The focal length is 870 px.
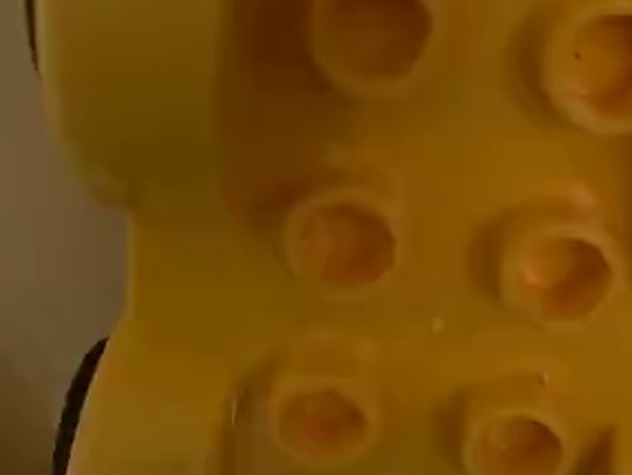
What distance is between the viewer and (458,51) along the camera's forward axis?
57 mm

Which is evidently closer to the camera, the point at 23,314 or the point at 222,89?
the point at 222,89

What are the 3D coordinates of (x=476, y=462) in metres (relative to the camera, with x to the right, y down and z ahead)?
(0.012, 0.017, 0.066)

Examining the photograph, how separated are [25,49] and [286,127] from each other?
1.84 inches

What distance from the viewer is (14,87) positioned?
98mm

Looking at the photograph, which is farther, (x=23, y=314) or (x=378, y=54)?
(x=23, y=314)

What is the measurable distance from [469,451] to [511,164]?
0.023 m

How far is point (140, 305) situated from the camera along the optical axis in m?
0.069

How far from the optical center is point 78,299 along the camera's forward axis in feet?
0.355

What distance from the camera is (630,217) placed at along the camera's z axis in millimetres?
60

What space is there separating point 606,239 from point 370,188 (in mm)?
17

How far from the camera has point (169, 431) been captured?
0.067 m

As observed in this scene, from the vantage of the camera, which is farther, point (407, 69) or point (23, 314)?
point (23, 314)

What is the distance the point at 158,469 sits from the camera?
0.067 m

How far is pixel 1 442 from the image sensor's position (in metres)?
0.120

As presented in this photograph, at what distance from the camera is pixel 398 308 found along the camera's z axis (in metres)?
0.066

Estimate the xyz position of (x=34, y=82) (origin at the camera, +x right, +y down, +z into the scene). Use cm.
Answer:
(-3.1, -1.7, 9.7)

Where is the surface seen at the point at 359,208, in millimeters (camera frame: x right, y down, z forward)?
(3, -2, 61)

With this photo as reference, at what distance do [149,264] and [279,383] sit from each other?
1.4 cm
